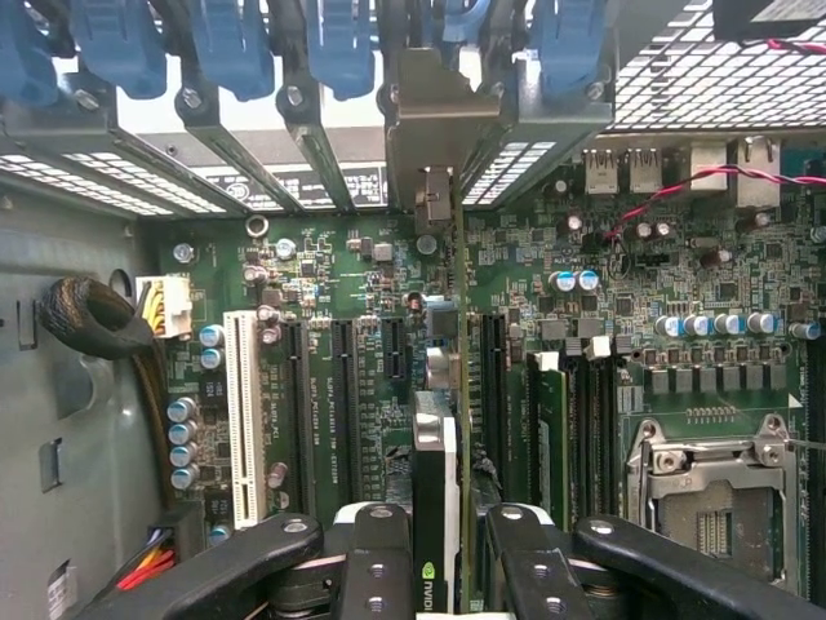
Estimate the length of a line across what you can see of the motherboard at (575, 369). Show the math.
Actual size: about 26.7 cm
Endpoints: (192, 335), (812, 390)
Size in pixels = sqrt((812 - 192)^2 + (390 - 335)^2) = 622 px
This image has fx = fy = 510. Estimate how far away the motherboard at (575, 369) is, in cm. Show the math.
Depth = focal length * actual size / size in pixels = 510 * 26.7 / 622 = 21.9 cm
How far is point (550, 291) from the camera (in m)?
0.215
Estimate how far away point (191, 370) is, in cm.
20.9
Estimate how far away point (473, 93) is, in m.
0.103
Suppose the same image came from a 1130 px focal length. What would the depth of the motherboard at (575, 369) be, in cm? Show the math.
Depth = focal length * actual size / size in pixels = 1130 * 26.7 / 622 = 48.5 cm
